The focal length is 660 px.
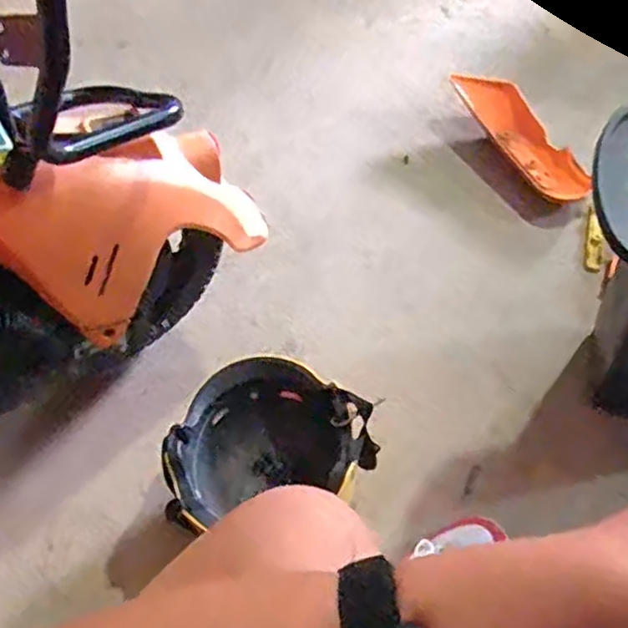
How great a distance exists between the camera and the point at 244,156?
1158 mm

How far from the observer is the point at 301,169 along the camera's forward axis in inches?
45.90

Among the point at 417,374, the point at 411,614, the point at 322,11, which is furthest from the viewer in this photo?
the point at 322,11

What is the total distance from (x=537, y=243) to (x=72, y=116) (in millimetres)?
718

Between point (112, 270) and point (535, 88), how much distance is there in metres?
0.927

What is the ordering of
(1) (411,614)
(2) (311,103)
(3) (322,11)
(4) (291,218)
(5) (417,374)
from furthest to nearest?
1. (3) (322,11)
2. (2) (311,103)
3. (4) (291,218)
4. (5) (417,374)
5. (1) (411,614)

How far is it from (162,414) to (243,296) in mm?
212

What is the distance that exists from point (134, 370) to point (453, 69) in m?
0.823

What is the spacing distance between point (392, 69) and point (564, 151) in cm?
36.8

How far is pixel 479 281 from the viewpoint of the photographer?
1.038 metres

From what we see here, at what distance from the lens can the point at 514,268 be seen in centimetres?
103.7

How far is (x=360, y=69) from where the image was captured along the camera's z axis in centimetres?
127.9

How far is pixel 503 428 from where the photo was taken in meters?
0.825

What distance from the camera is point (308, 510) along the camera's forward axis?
34.8 cm

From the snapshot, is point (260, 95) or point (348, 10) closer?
point (260, 95)

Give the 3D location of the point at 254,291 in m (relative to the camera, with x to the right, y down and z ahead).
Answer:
(-0.092, -0.034, 1.018)

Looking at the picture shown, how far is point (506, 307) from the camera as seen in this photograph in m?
1.002

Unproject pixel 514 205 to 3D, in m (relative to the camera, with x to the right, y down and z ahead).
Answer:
(0.335, -0.181, 1.111)

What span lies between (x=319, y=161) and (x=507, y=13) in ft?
1.898

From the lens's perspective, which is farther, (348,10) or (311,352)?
(348,10)

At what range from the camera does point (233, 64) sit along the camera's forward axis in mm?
1294

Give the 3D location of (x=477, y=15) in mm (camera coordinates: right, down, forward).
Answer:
(341, -623, 1384)

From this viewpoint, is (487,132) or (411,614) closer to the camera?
(411,614)
